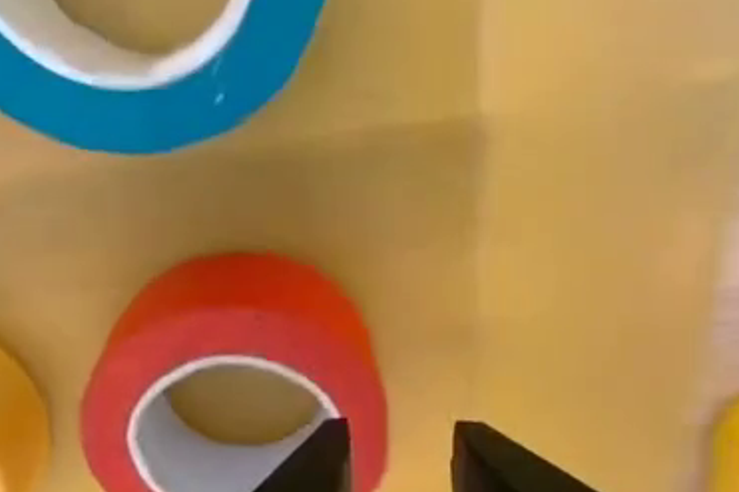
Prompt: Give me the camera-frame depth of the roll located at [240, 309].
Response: around 12.0 centimeters

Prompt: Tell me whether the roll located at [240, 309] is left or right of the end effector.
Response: left

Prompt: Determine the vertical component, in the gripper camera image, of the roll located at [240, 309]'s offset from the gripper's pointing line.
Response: up by 1.8 centimeters

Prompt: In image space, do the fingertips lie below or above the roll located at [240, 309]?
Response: below

